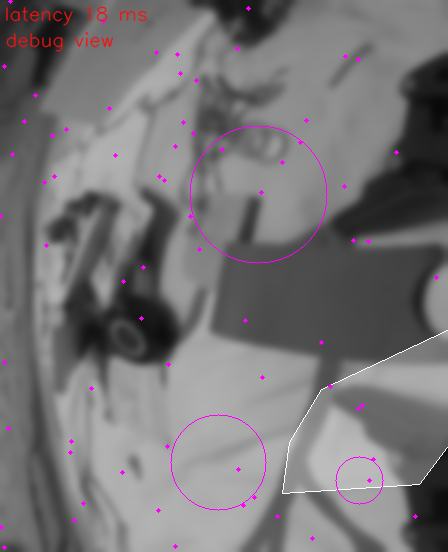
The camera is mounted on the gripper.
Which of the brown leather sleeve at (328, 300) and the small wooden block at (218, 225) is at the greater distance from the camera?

That would be the small wooden block.

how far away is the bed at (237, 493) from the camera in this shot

Estimated at 130mm.

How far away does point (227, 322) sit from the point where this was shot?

132mm from the camera.

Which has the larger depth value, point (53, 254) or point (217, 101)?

I'd go with point (53, 254).

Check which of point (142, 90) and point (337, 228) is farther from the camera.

Point (142, 90), I'd say.

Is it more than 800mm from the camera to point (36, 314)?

No

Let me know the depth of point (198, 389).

Around 164mm.

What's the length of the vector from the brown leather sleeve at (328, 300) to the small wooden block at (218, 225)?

Best guess: 77mm.

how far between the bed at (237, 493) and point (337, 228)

Looks like 155mm.

